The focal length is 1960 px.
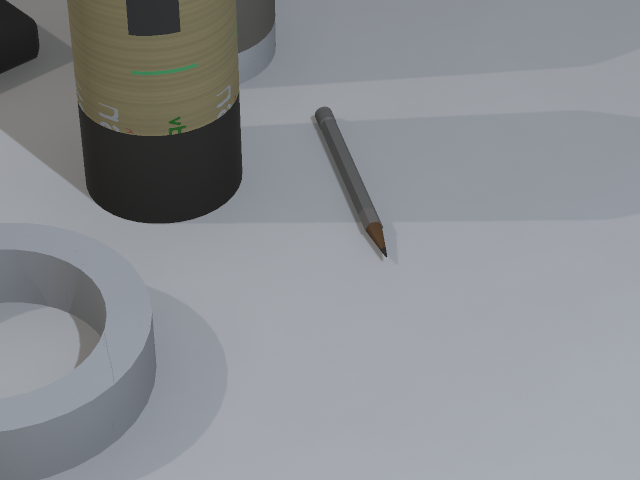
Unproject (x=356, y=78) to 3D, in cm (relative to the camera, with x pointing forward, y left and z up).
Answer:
(80.1, -1.5, 6.6)

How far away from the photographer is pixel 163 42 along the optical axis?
67.7 cm

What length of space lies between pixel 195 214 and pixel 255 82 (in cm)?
9.2

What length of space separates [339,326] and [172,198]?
86 mm

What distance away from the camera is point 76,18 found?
68.7 centimetres

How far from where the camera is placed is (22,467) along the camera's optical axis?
0.618 metres

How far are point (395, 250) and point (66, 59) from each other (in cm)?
18.4

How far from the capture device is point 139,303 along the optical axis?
2.145ft

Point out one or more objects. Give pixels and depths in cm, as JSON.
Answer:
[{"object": "pencil", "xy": [351, 177], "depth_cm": 73.7}]

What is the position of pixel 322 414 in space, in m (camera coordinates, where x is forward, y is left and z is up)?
(0.646, -0.001, -0.058)

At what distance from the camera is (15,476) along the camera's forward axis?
61.9 centimetres

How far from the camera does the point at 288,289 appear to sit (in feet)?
2.285

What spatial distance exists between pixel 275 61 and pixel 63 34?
3.65 inches

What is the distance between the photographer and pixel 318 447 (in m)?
0.634

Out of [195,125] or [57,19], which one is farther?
[57,19]

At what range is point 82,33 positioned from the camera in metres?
0.687

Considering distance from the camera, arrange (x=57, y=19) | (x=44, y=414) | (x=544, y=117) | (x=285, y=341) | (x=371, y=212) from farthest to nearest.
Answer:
(x=57, y=19) > (x=544, y=117) > (x=371, y=212) > (x=285, y=341) > (x=44, y=414)

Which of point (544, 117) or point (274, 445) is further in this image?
point (544, 117)
